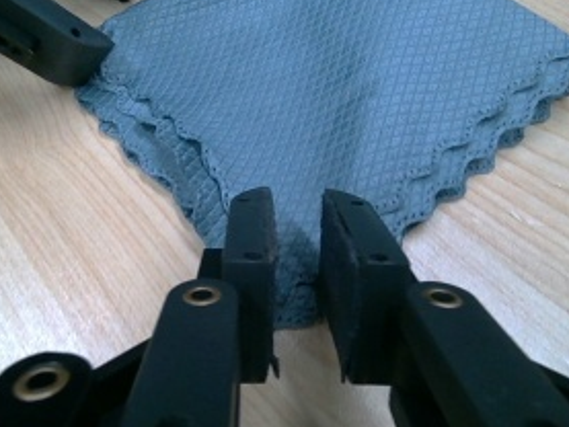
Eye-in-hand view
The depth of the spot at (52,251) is 4.6 in.
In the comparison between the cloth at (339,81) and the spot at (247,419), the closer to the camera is the spot at (247,419).
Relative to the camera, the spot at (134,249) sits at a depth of 4.6 in.
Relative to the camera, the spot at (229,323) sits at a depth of 2.4 in.
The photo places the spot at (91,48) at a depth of 5.0 in.
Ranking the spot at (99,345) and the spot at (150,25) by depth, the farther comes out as the spot at (150,25).
